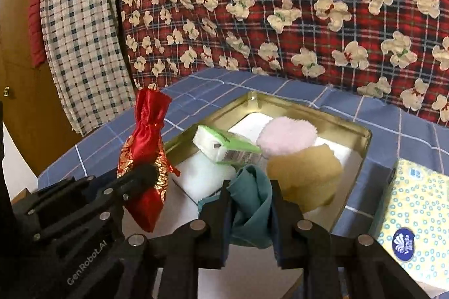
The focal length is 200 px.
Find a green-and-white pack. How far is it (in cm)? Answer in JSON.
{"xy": [224, 145], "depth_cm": 19.9}
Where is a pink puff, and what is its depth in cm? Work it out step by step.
Location: (287, 134)
Edges: (257, 138), (317, 132)
Size in the image = sqrt((317 - 257)^2 + (138 - 132)^2) = 60 px
Real size ≈ 7.6 cm
Distance from the camera = focal length * real size / size in the image = 200 * 7.6 / 60 = 25.3 cm
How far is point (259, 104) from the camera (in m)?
0.319
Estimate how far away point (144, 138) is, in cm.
14.4
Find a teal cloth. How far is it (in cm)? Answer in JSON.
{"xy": [251, 197], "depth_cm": 9.7}
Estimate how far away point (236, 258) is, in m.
0.156
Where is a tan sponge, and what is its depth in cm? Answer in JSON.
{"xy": [303, 170], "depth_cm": 16.5}
